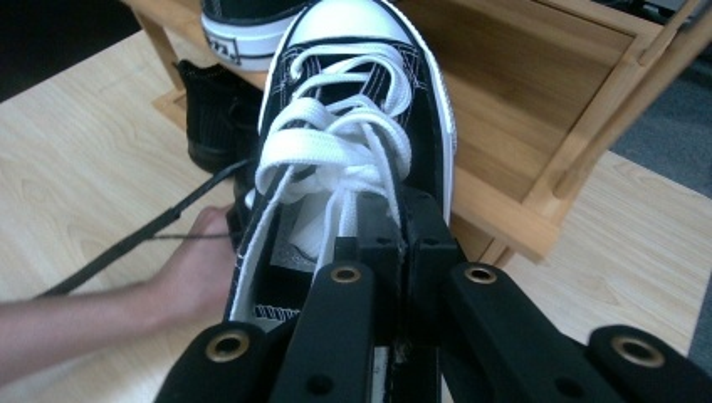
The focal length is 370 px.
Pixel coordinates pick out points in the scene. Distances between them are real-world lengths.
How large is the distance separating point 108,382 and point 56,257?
149 millimetres

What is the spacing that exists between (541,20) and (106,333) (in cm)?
39.8

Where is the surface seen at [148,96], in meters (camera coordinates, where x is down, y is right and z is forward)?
(-0.143, -0.284, 0.498)

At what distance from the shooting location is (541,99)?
22.8 cm

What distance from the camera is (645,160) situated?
119.6cm

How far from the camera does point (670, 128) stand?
1.274 m

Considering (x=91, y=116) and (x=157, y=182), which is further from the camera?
(x=91, y=116)

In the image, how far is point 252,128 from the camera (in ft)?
0.971

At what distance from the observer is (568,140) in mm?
205

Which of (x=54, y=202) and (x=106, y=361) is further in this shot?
(x=54, y=202)

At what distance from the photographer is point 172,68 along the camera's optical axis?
462 millimetres

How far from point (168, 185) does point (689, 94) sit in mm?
1791

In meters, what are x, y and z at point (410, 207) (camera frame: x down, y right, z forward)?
(0.002, 0.015, 0.097)

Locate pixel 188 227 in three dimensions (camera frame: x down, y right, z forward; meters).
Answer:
(0.028, -0.178, 0.389)

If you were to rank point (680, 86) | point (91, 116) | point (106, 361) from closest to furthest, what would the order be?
point (106, 361)
point (91, 116)
point (680, 86)

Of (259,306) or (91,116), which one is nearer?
(259,306)

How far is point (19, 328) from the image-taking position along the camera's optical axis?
245 mm

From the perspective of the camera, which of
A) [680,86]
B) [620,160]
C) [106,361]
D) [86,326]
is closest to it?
[86,326]

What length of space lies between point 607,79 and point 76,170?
0.534 m

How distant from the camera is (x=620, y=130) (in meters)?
0.141

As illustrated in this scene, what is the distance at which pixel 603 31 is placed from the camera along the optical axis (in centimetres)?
26.7

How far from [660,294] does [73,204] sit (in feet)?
2.039
